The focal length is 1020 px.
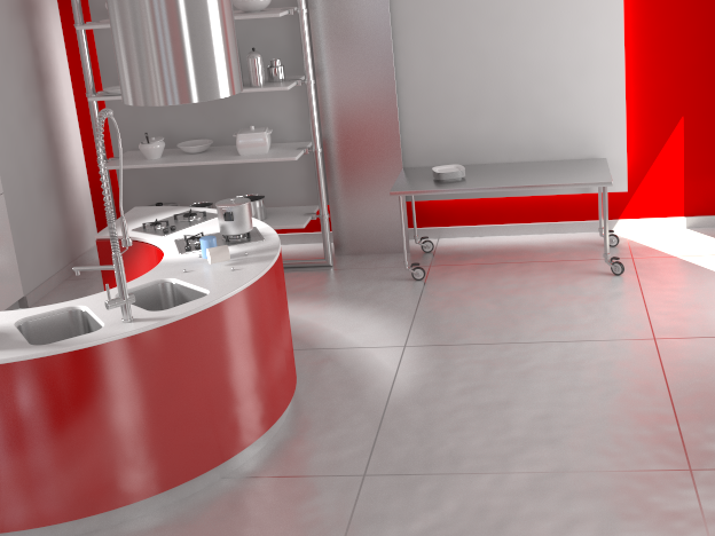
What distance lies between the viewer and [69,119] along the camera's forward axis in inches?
328

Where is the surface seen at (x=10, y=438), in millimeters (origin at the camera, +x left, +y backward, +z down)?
(1431, -4404, 702)

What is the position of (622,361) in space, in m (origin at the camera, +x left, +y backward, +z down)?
(-1.50, -5.69, 0.53)

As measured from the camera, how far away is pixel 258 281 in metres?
5.00

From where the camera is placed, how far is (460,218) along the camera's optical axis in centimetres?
818

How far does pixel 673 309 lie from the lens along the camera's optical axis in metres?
6.33

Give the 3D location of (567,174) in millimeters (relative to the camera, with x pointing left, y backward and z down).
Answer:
(-1491, -7100, -661)

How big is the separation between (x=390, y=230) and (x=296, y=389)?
2.42 metres

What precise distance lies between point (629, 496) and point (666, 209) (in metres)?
3.97

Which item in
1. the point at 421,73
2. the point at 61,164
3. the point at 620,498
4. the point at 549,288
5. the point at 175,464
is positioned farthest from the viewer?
the point at 61,164

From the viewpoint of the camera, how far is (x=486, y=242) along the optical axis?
803 centimetres

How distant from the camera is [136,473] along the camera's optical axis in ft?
15.1

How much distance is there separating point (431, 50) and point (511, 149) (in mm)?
959

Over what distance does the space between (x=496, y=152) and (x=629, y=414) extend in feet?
9.99

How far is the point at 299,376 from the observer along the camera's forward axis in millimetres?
5970

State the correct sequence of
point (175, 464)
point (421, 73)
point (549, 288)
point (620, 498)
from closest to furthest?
point (620, 498)
point (175, 464)
point (549, 288)
point (421, 73)

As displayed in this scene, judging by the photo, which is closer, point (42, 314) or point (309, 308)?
point (42, 314)

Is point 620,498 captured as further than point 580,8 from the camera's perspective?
No

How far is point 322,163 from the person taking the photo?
7592 mm

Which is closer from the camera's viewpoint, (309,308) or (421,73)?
(309,308)

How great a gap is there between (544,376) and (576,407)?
1.37ft

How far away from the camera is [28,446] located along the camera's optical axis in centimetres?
442

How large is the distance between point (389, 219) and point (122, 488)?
378 centimetres
